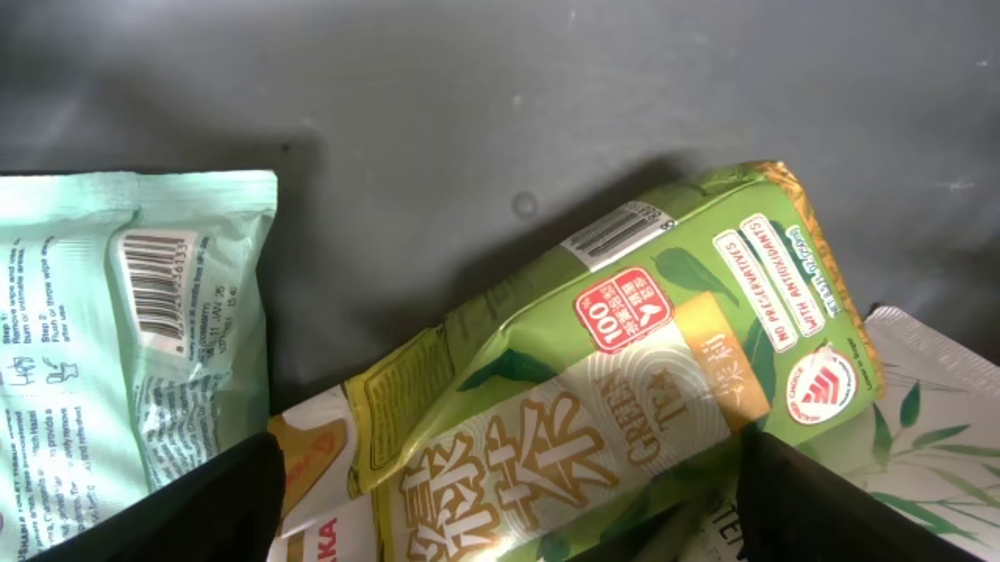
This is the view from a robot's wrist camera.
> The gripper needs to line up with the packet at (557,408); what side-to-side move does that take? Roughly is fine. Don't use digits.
One centimetre right.
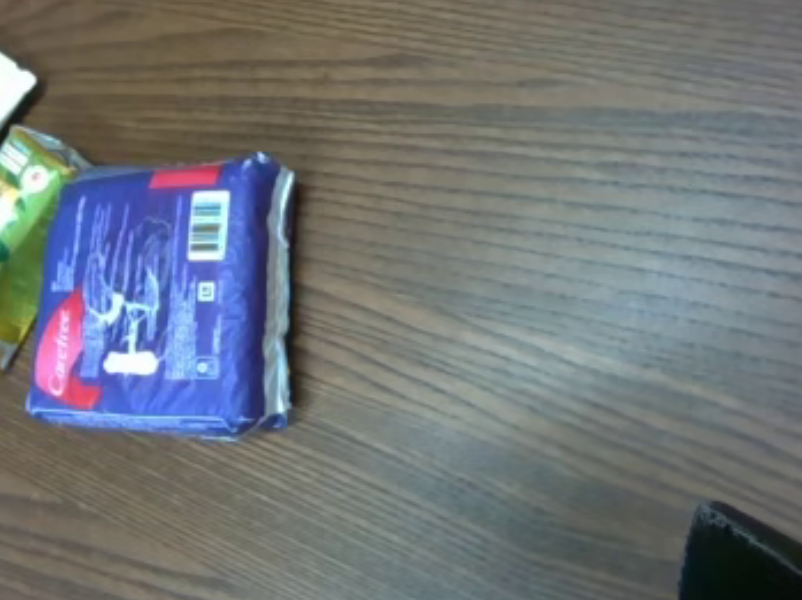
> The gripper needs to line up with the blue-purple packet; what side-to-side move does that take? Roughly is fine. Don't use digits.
Seven centimetres left.
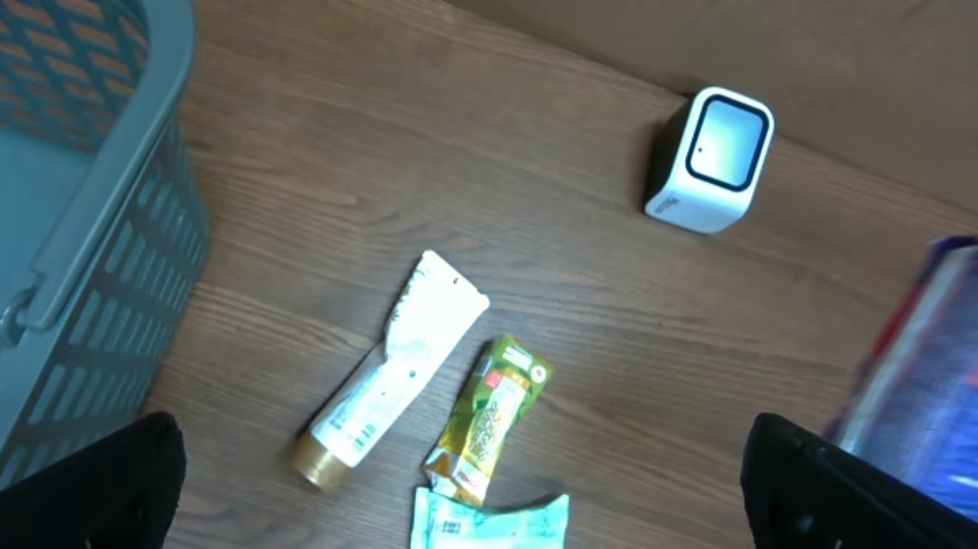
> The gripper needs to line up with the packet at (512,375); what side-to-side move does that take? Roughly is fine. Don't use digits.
Five centimetres right.
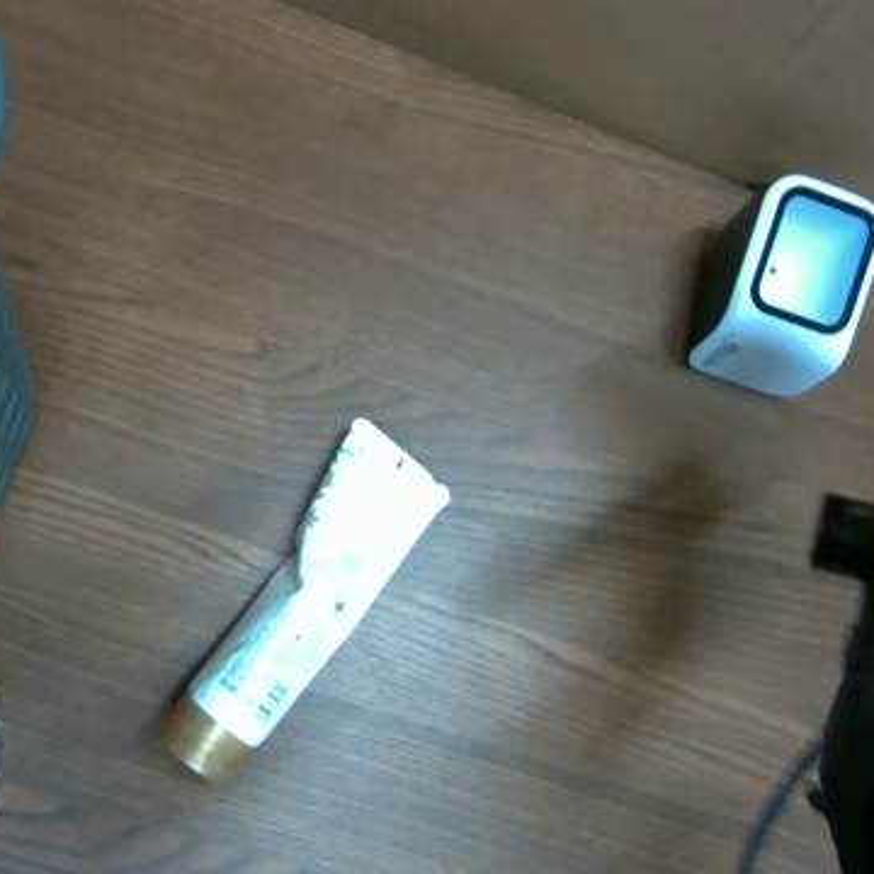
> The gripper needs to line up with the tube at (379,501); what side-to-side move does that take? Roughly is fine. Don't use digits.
One centimetre left.
